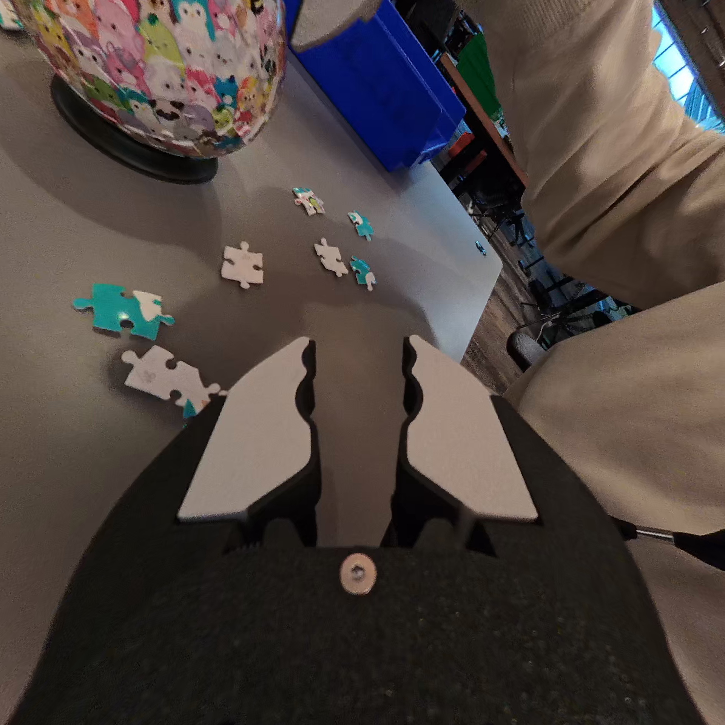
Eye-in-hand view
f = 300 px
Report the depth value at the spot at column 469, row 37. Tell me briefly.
Somewhere near 386.0 centimeters.
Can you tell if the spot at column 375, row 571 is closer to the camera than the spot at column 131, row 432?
Yep.
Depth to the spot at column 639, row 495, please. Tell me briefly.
Roughly 21.5 centimeters.
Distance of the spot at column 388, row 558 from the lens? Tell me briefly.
About 5.1 centimeters from the camera.
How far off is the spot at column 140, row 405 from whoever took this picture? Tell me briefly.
14.3 centimeters from the camera.
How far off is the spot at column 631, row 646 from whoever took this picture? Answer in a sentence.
That's 4.5 centimeters.
